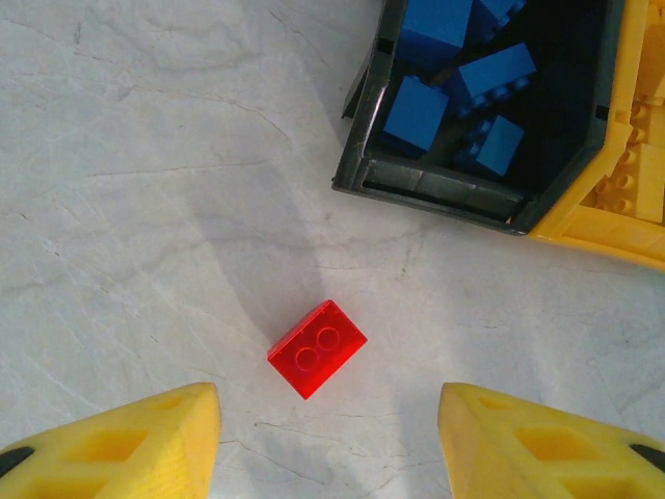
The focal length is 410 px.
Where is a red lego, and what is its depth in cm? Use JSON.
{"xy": [317, 347], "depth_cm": 22.5}
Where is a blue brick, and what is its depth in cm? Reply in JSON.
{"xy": [419, 108], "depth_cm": 24.6}
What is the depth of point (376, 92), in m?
0.184
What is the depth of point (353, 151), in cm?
20.7
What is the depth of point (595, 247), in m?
0.244
